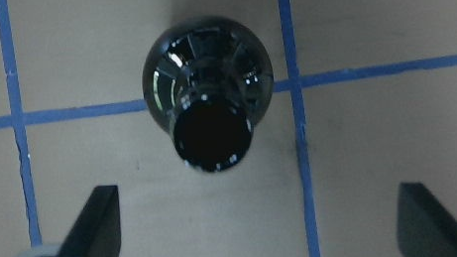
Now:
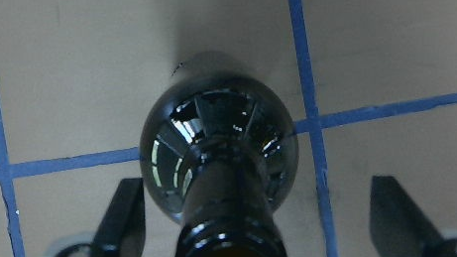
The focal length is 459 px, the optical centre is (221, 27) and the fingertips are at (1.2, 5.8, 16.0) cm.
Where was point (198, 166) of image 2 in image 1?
[189, 82]
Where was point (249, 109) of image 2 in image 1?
[234, 45]
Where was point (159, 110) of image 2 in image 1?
[157, 48]
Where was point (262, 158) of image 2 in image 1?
[243, 82]
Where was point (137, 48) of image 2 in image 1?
[139, 11]
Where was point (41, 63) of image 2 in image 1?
[52, 22]
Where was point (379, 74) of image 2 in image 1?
[353, 41]
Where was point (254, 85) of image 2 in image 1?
[240, 28]
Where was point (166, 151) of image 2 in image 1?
[164, 80]
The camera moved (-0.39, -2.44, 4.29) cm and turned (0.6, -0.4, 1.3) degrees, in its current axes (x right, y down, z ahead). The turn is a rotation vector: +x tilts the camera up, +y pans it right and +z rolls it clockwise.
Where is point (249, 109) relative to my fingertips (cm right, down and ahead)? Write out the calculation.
Match in image 1: (234, 45)
Lens distortion: small
Corrected for the turn = (234, 45) rotated by (-0.6, 0.4, -1.3) degrees = (238, 49)
Shift in y = 49 - 109 = -60 px
Pixels from centre = 49 - 27 = 22 px
Depth = (focal length × move down - pixels from centre × move ahead) / shift = (459 × (-2.44) - 22 × 4.29) / (-60) = (-1119.96 - 94.38) / (-60) = -1214.34 / (-60) = 20.2 cm
Right of the camera = (x - centre x) × depth / focal length = (249 - 221) × 20.2 / 459 = 1.2 cm
Down from the camera = (y - centre y) × depth / focal length = (109 - 27) × 20.2 / 459 = 3.6 cm
Offset = (right, down, depth) - fingertips = (1.2, 3.6, 20.2) - (1.2, 5.8, 16.0) = (0.0, -2.2, 4.2) cm
Would closing now pinch that exact spot? no
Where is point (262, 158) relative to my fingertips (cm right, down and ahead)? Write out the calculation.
Match in image 1: (243, 82)
Lens distortion: small
Corrected for the turn = (243, 82) rotated by (-0.6, 0.4, -1.3) degrees = (248, 86)
Shift in y = 86 - 158 = -72 px
Pixels from centre = 86 - 27 = 59 px
Depth = (focal length × move down - pixels from centre × move ahead) / shift = (459 × (-2.44) - 59 × 4.29) / (-72) = (-1119.96 - 253.11) / (-72) = -1373.07 / (-72) = 19.1 cm
Right of the camera = (x - centre x) × depth / focal length = (262 - 221) × 19.1 / 459 = 1.7 cm
Down from the camera = (y - centre y) × depth / focal length = (158 - 27) × 19.1 / 459 = 5.5 cm
Offset = (right, down, depth) - fingertips = (1.7, 5.5, 19.1) - (1.2, 5.8, 16.0) = (0.5, -0.3, 3.1) cm
Would closing now pinch that exact spot? no
